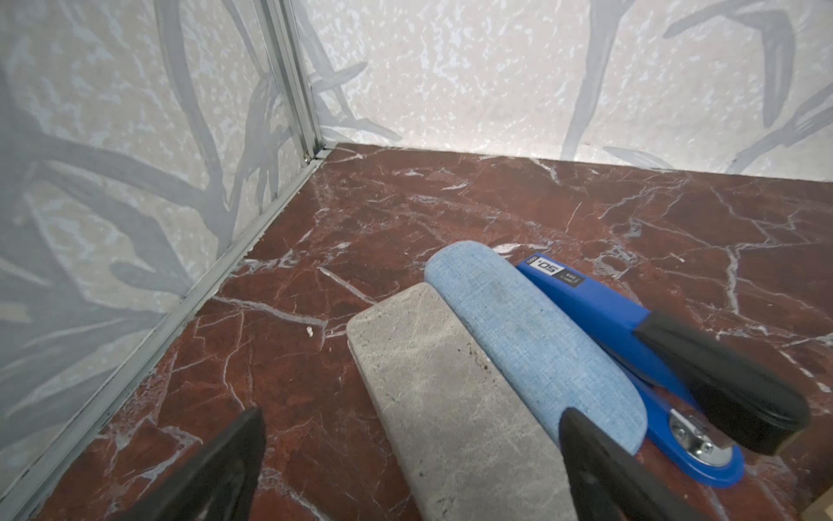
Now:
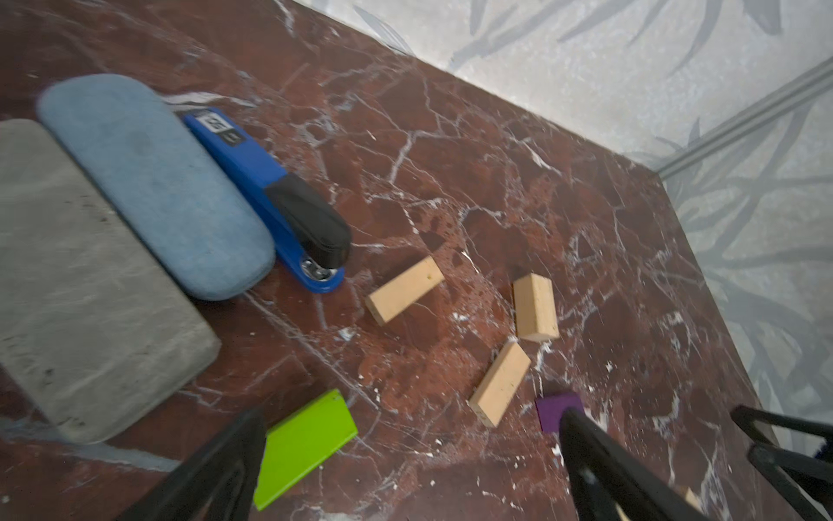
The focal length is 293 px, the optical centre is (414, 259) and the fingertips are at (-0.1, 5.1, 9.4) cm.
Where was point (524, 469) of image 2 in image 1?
out of view
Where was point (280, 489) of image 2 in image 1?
out of view
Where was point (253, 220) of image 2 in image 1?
[616, 370]
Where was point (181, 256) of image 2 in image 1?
[559, 414]
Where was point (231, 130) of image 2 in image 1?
[564, 270]
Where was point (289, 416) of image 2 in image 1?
out of view
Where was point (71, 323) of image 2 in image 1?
[484, 491]
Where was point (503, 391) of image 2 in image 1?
out of view
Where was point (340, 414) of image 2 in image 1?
out of view
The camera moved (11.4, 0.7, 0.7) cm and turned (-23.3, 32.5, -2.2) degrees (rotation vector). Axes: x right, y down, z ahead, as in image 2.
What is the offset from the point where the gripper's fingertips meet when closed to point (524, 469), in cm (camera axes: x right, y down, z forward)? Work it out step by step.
Match in image 1: out of view, so can't triangulate
Estimated depth ≈ 26.2 cm
Right of the camera ≈ 9.8 cm
Down from the camera ≈ 17.6 cm
Offset = (right, down, depth) - fingertips = (9.8, 17.6, 26.2) - (-0.1, 5.1, 9.4) = (9.9, 12.5, 16.8) cm
If I closed now, would that point be between the fingertips? no
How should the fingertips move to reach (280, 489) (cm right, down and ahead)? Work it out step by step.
Match in image 1: out of view, so can't triangulate
Estimated depth ≈ 16.1 cm
Right of the camera ≈ -7.4 cm
Down from the camera ≈ 11.8 cm
Offset = (right, down, depth) - fingertips = (-7.4, 11.8, 16.1) - (-0.1, 5.1, 9.4) = (-7.3, 6.7, 6.7) cm
If I closed now, would that point be between the fingertips? no
